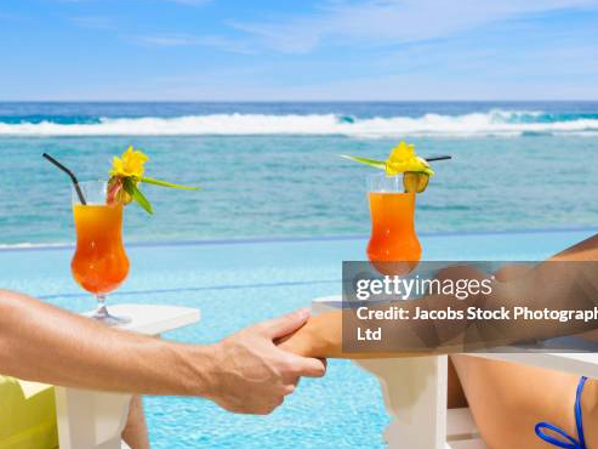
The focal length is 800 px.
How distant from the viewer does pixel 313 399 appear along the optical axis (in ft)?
9.86

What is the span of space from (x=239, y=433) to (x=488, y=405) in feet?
4.49

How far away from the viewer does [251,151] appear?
1295cm

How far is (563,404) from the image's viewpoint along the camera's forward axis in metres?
1.33

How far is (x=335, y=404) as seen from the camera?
295cm

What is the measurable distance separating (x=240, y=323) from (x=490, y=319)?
106 inches

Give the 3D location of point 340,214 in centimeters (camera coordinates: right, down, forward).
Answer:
(42, -11, 827)

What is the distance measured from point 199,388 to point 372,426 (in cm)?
164

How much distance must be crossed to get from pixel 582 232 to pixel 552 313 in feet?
19.0

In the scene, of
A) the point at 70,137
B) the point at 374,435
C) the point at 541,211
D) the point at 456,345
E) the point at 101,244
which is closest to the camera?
the point at 456,345

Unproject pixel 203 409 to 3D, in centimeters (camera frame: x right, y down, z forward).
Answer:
(-34, 66, 287)

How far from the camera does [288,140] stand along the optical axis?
1427cm

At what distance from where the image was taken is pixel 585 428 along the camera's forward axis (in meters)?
1.27

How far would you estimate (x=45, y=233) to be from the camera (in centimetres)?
716

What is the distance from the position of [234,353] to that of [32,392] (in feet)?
1.65

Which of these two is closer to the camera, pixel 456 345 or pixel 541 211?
pixel 456 345

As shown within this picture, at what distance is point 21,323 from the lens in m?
1.13

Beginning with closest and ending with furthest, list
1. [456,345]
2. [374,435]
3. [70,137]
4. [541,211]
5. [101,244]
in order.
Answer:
[456,345], [101,244], [374,435], [541,211], [70,137]

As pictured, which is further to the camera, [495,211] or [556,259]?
[495,211]

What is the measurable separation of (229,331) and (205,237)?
138 inches

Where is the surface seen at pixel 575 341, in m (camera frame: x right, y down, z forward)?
(0.41, 0.17, 1.19)

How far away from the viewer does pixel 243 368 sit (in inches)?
48.9

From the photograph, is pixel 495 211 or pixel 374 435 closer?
pixel 374 435
